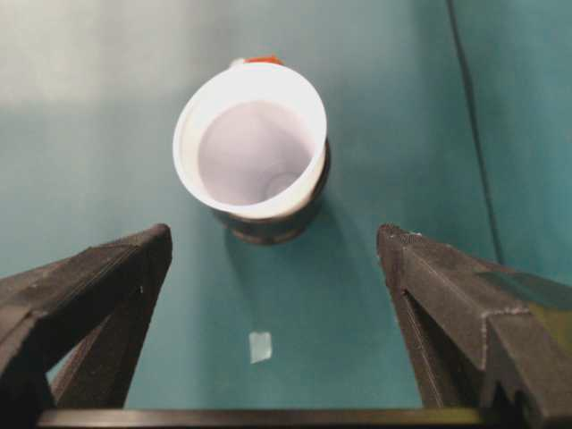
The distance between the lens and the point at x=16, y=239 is 34.4 cm.
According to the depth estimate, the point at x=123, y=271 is 9.3 cm from the camera.
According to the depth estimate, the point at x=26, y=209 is 35.0 cm from the camera.
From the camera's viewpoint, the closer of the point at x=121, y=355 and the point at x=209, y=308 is the point at x=121, y=355.
